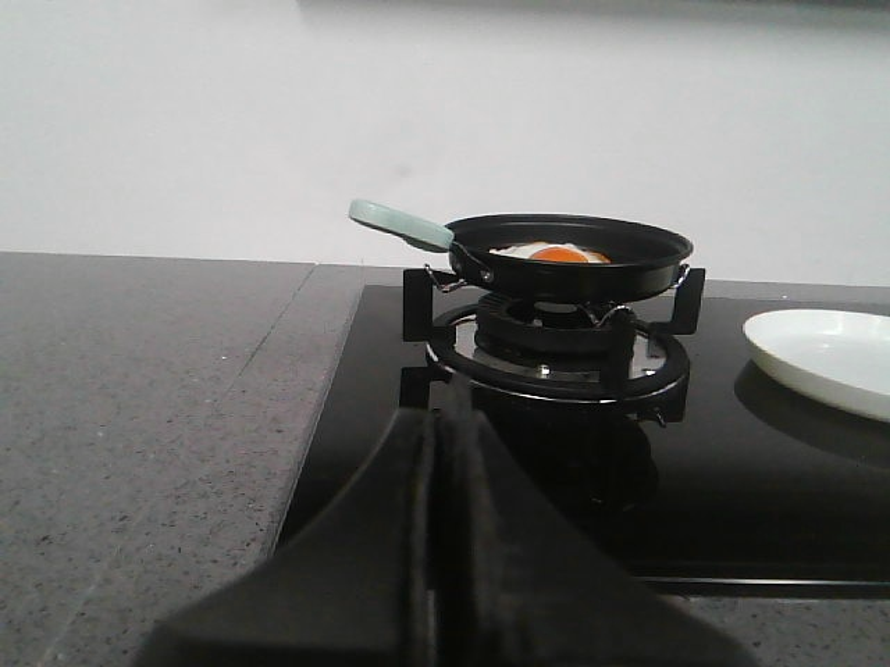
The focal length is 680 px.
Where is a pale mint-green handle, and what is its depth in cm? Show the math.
Pixel: (422, 232)
Endpoints: (351, 208), (451, 243)
Apparent size = sqrt((451 - 351)^2 + (243 - 208)^2) = 106 px
Physical size: about 6.1 cm
Distance = focal length * physical size / apparent size = 680 * 6.1 / 106 = 39.1 cm
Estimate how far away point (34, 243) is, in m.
0.728
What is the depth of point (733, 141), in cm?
71.9
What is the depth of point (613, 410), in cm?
40.1
